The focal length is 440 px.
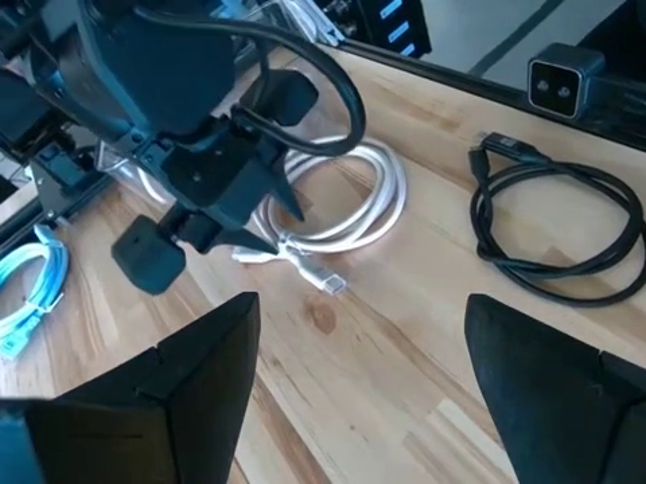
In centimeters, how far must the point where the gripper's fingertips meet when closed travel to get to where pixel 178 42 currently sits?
16.5

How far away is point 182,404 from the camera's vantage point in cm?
6.2

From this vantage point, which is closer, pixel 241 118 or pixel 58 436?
pixel 58 436

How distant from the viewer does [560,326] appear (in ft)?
0.874

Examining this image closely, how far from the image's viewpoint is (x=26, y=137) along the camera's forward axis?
1.711 ft

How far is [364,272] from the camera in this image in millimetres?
350

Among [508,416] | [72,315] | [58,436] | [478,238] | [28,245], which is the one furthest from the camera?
[28,245]

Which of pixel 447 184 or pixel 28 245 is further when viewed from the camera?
pixel 28 245

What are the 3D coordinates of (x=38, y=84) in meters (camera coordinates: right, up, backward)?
(-0.158, 0.088, -0.242)

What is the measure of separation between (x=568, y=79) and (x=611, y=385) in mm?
330

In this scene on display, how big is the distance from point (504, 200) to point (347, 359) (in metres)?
0.171

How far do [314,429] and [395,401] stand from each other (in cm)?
5.8

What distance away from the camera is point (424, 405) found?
271mm

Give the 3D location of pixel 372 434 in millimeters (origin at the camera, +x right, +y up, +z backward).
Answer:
(31, -122, -273)

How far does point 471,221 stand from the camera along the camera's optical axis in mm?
326

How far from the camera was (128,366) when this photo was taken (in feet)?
0.226

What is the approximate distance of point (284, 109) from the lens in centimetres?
30.6

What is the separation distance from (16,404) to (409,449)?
261 mm

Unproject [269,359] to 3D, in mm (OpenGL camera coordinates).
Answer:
(-41, -91, -337)

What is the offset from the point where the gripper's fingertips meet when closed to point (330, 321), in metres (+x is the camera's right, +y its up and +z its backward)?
(-0.006, -0.041, -0.226)

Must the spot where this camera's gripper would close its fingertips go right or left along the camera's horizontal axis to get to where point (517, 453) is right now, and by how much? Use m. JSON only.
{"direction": "right", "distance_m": 0.026}

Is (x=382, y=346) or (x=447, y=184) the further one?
(x=447, y=184)

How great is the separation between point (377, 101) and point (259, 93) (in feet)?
0.647

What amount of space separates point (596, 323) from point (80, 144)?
0.620m

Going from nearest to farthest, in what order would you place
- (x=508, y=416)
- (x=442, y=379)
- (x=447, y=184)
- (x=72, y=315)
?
(x=508, y=416) < (x=442, y=379) < (x=447, y=184) < (x=72, y=315)

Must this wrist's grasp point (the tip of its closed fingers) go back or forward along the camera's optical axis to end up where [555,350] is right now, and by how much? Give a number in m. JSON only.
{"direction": "back", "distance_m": 0.036}

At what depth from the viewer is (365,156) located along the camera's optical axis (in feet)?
1.386
